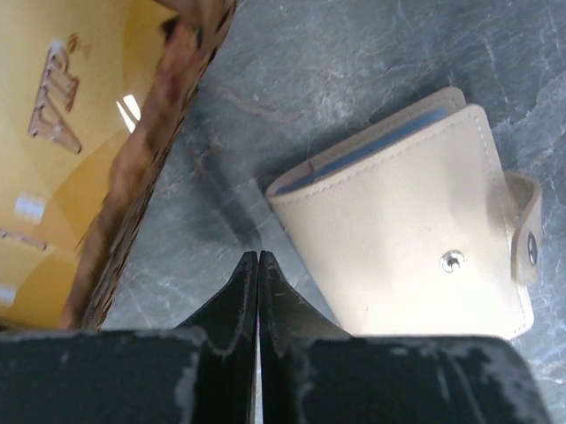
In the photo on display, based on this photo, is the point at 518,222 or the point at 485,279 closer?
the point at 518,222

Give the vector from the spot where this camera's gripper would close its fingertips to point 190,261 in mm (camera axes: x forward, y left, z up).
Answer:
(5, 28, -1)

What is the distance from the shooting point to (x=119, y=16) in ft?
0.333

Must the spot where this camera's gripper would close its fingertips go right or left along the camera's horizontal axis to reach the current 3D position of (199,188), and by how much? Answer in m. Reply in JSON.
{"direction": "left", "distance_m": 0.021}

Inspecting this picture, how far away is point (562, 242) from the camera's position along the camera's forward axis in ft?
0.581

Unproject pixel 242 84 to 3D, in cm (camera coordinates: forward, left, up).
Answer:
(12.7, 1.4, 4.3)

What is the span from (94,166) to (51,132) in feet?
0.050

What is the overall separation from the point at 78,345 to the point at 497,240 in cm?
14.2

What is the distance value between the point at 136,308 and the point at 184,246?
0.125 ft

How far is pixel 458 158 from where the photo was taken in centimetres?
12.5

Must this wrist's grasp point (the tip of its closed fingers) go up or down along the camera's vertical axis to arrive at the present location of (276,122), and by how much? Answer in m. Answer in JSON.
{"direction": "up", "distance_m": 0.050}

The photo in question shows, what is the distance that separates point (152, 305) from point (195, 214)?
0.048 m

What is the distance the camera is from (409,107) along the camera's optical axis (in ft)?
0.453

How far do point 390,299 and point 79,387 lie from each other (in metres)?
0.131

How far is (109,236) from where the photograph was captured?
6.0cm

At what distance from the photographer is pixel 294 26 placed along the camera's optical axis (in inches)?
4.78

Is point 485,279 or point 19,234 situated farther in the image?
point 485,279

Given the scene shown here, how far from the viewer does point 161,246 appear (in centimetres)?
14.9

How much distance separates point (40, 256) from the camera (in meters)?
0.128

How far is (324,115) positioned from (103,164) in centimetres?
7.6

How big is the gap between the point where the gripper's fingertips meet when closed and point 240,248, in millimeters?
11

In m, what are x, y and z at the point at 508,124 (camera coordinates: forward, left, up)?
(0.148, -0.085, 0.033)

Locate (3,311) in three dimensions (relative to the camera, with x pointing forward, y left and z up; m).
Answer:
(0.137, 0.105, -0.037)

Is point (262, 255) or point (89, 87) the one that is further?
point (262, 255)

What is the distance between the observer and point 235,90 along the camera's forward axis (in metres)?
0.127
